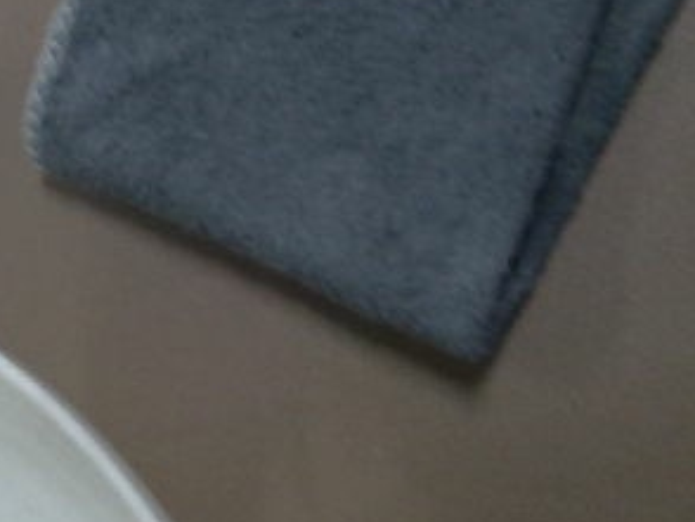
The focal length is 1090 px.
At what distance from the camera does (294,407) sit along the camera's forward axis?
0.260m

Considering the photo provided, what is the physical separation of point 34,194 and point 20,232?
10mm

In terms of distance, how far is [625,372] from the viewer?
0.245 metres

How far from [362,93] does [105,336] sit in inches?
3.44

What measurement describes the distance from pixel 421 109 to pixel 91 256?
90 millimetres

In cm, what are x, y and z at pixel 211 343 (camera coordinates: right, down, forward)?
(-3.3, 2.0, 26.5)

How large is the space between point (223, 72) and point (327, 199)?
0.040 m

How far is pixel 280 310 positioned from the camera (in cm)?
26.2

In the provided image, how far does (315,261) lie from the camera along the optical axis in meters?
0.253

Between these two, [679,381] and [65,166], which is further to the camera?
[65,166]

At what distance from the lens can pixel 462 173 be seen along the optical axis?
0.806 ft

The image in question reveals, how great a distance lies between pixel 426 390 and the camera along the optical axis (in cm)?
25.4

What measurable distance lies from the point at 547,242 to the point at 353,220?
4.2 centimetres

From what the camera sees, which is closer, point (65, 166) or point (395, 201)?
point (395, 201)

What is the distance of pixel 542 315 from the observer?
0.249 metres

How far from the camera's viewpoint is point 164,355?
267mm

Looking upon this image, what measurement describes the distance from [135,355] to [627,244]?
11.8 centimetres

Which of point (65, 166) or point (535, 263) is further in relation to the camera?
point (65, 166)

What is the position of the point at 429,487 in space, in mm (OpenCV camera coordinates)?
(19, 52, 253)

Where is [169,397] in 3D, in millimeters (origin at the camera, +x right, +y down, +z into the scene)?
(-44, 34, 266)

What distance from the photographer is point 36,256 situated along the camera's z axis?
10.85 inches
